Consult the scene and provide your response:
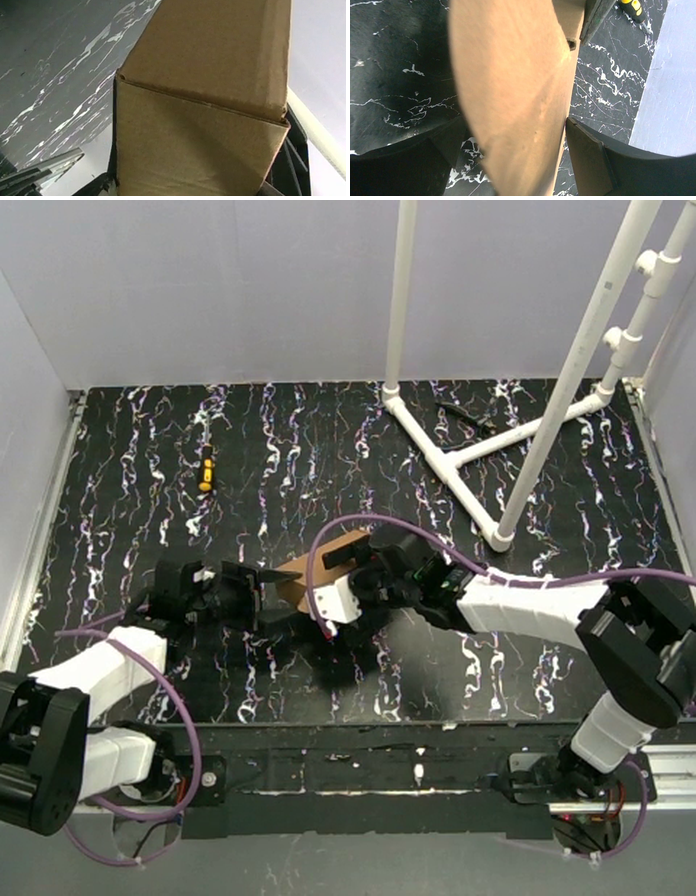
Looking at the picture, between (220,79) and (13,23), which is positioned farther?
(13,23)

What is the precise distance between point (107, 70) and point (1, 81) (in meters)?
0.173

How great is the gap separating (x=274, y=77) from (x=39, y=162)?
1.503ft

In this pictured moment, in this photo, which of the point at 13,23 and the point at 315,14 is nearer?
the point at 13,23

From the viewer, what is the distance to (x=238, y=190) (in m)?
0.124

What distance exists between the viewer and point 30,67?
21.0 centimetres

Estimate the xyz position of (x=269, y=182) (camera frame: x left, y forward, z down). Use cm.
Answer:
(-5.3, 19.5, 4.6)

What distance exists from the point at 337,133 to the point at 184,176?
77.5 centimetres

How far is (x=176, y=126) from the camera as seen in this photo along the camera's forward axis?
10.9cm

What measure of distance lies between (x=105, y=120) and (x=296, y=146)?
48.0cm

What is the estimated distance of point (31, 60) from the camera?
0.671 feet

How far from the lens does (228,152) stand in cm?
11.2

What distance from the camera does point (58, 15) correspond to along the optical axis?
7.29 inches

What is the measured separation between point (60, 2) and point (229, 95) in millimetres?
108

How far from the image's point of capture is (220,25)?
12.1 centimetres

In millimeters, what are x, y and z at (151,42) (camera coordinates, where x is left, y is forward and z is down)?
(6, 113, -17)

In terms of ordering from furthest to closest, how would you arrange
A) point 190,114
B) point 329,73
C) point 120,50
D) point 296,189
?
point 329,73 → point 120,50 → point 296,189 → point 190,114

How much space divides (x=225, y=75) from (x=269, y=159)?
0.098 feet

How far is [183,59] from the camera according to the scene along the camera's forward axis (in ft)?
0.360

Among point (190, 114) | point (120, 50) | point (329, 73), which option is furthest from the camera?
point (329, 73)

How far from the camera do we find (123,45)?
0.329m

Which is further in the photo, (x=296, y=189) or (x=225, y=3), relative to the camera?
(x=296, y=189)

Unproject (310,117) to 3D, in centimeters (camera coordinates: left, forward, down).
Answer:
(-17.8, 46.6, 2.5)
